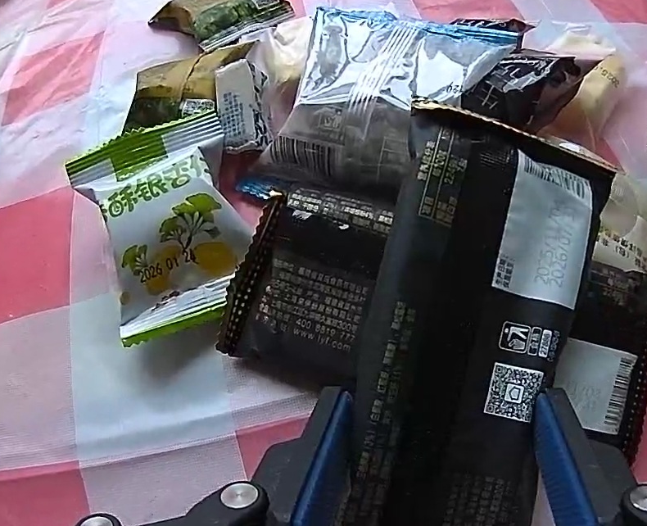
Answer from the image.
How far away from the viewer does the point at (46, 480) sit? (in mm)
Approximately 142 millimetres.

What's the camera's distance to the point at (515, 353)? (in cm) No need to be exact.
Approximately 11 centimetres.

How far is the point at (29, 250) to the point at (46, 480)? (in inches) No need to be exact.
Approximately 4 inches.

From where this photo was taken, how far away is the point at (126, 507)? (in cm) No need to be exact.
Approximately 14 centimetres.

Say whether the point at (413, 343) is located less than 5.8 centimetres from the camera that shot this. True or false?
False.

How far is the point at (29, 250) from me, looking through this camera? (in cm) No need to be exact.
Approximately 18 centimetres.

